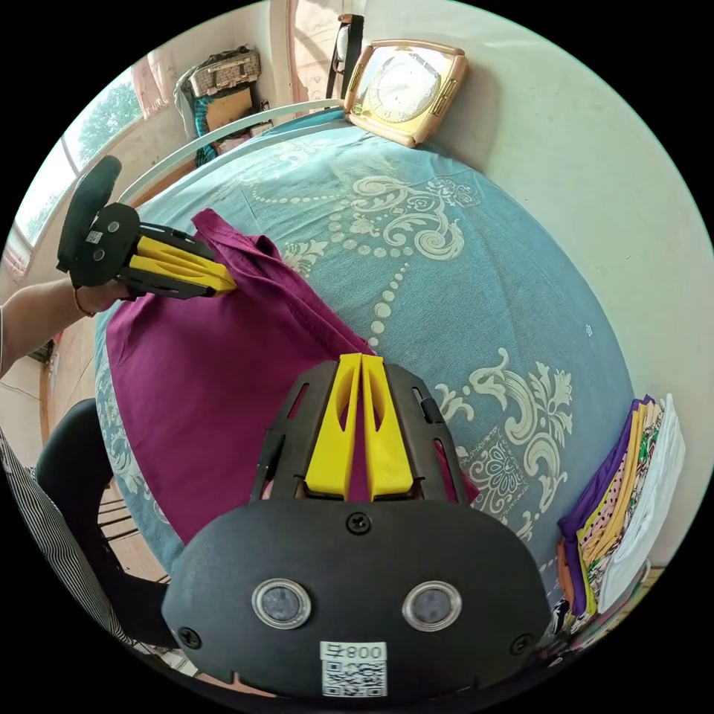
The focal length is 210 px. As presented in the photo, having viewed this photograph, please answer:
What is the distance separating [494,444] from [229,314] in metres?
0.390

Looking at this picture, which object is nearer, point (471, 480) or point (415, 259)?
point (471, 480)

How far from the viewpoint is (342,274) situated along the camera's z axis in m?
0.278

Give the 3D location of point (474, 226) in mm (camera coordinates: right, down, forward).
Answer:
(225, -257, 312)

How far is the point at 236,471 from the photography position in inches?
8.04

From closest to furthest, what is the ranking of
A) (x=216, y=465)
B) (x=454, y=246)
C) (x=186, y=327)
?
1. (x=216, y=465)
2. (x=186, y=327)
3. (x=454, y=246)

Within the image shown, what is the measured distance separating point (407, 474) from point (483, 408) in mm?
227

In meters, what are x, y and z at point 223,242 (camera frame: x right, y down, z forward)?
(-0.201, -0.180, 0.249)

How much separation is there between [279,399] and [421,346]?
0.182 m

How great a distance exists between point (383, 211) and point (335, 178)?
0.155m

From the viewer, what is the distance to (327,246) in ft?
0.956

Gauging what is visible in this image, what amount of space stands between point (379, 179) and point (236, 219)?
0.304 m

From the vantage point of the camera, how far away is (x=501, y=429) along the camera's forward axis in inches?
9.01

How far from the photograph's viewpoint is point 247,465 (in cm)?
20.7

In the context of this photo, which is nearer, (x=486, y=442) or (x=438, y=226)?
(x=486, y=442)

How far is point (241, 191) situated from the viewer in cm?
33.3

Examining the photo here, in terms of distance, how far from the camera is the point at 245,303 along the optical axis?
0.251 metres

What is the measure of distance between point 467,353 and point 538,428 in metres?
0.164

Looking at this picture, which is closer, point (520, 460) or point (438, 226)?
point (520, 460)

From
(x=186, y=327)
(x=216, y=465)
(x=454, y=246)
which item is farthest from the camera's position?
(x=454, y=246)

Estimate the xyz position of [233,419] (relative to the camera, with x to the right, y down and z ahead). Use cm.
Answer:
(-14.6, 6.8, 21.9)

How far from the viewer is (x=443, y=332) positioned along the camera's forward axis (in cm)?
26.0

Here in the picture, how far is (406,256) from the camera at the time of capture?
289 millimetres
